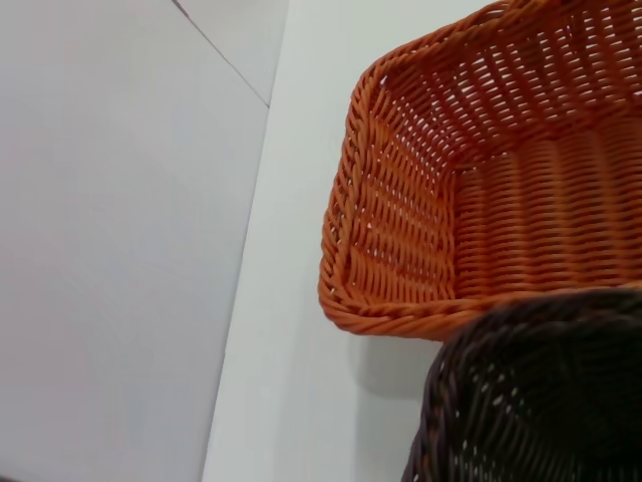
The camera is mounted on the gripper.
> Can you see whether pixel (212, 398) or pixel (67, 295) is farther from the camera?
Pixel (212, 398).
